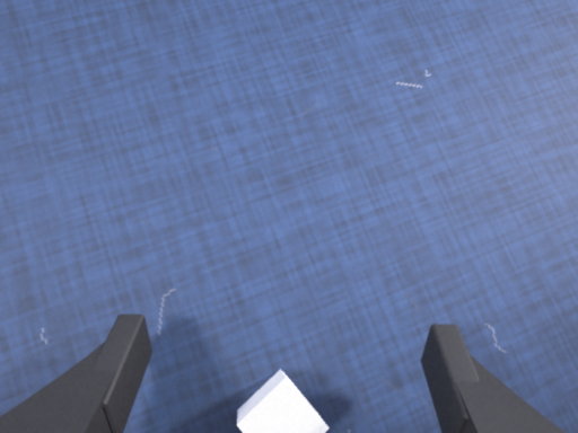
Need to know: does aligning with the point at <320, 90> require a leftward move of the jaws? No.
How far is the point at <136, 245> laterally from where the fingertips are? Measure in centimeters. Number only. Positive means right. -4.7
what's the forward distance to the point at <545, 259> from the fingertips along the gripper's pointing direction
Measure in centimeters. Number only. 3.6
